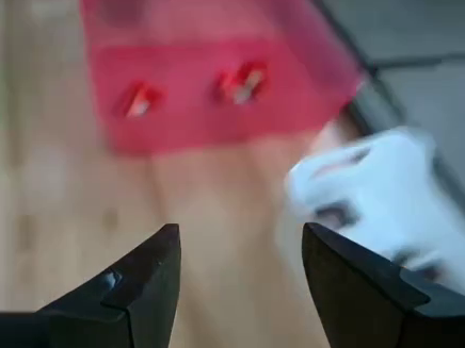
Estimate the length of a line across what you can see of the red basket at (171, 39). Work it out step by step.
Actual size ~ 27.8 cm
Edge pixels: (91, 73), (357, 73)
Size in the image = 357 - 91 = 266 px
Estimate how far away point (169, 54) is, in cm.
41.3
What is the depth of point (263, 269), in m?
0.290
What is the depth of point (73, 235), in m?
0.281
